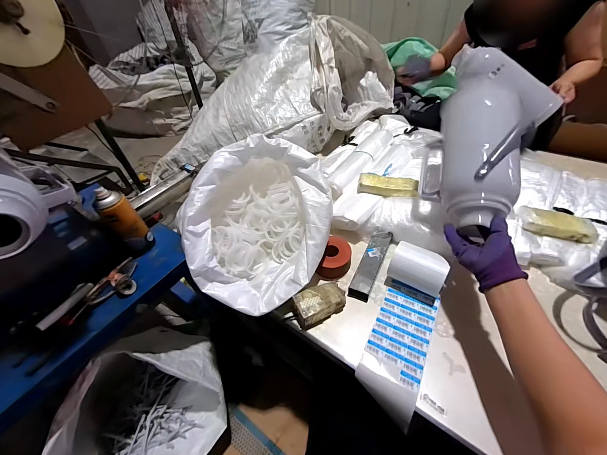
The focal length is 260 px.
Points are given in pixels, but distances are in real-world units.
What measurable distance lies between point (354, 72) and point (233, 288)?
4.177 ft

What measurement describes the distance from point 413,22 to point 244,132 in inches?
86.16

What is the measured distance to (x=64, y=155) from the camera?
1930 millimetres

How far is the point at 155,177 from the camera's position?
0.975m

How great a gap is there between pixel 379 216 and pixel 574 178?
1.871 ft

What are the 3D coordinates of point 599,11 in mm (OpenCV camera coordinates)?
(954, -697, 845)

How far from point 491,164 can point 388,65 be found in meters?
1.046

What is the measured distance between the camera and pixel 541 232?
60.3 centimetres

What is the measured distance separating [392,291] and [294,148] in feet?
1.326

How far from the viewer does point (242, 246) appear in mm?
630

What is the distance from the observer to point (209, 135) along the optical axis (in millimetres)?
928

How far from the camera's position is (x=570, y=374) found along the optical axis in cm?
32.6

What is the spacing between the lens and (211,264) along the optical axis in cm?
55.5

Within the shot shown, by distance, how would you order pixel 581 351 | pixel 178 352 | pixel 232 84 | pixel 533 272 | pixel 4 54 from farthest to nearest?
pixel 232 84
pixel 178 352
pixel 533 272
pixel 581 351
pixel 4 54

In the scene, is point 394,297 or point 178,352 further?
point 178,352

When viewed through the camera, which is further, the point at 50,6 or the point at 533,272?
the point at 533,272

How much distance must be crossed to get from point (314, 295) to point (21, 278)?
58.6 cm

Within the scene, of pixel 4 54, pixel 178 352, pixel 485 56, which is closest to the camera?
pixel 4 54

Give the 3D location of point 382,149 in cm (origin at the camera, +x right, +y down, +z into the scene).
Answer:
(26.8, -26.6, 88.6)

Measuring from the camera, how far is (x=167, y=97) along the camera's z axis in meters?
2.370

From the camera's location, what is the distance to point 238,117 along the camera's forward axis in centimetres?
93.8

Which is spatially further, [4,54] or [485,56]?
[485,56]

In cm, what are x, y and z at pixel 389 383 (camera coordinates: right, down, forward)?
(15.4, 28.0, 47.4)
